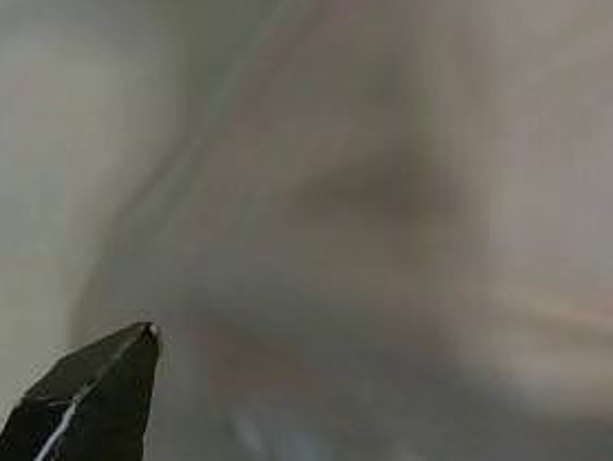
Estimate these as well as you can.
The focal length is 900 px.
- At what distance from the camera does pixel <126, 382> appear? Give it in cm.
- 10.5cm
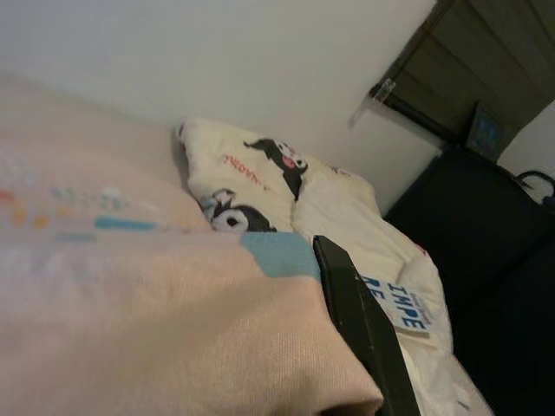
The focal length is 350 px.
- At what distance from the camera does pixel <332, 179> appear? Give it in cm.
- 100.9cm
